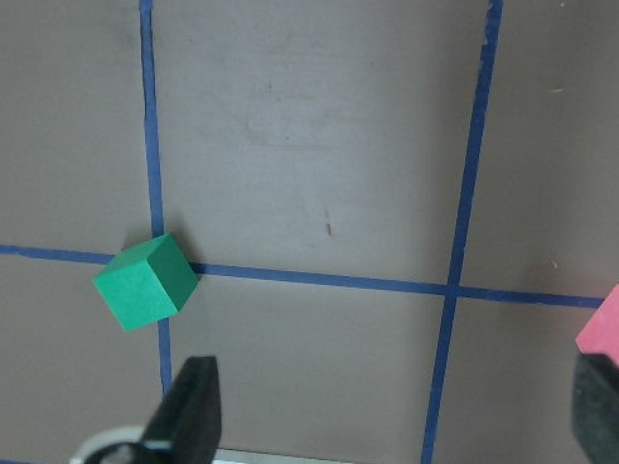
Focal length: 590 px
**Determine whether pixel (x=15, y=402) is located at a distance greater than 90 centimetres from the camera. Return a boolean.**
false

**Pixel (x=15, y=402) from pixel (x=344, y=93), distance? No need to be exact.**
43 centimetres

**Need the closer of pixel (x=530, y=197) and pixel (x=422, y=410) to the camera.**
pixel (x=530, y=197)

**Which one is farther, camera-wise: pixel (x=344, y=93) or pixel (x=270, y=281)?**
pixel (x=270, y=281)

